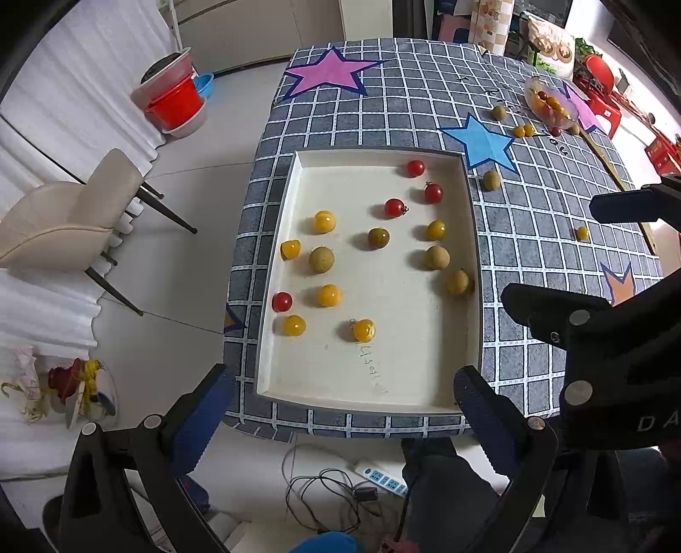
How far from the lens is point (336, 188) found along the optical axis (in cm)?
30.5

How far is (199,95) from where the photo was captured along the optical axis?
1.06 m

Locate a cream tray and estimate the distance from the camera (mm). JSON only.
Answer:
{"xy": [280, 229], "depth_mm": 273}

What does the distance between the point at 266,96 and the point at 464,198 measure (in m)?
1.47

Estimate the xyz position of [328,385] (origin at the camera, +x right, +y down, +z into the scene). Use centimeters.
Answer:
(-1.4, 9.4, 24.9)

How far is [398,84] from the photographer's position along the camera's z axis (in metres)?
0.35

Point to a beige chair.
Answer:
(64, 221)

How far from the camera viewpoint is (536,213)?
0.889 feet

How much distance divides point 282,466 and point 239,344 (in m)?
0.66

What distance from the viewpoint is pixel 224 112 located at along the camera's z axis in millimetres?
1178

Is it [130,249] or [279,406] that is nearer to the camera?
[279,406]

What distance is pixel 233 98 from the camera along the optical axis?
1211mm

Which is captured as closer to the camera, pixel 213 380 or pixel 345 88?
pixel 213 380

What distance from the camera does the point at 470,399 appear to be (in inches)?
3.51

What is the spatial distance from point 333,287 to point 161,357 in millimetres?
989

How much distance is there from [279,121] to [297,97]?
70 millimetres

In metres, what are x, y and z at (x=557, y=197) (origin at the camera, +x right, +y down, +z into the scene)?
(0.313, -0.136, 0.271)

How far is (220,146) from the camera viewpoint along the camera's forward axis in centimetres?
109.3

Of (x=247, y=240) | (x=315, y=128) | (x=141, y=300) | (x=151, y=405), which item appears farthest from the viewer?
(x=141, y=300)

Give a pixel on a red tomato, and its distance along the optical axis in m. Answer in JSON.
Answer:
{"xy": [394, 207], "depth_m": 0.271}
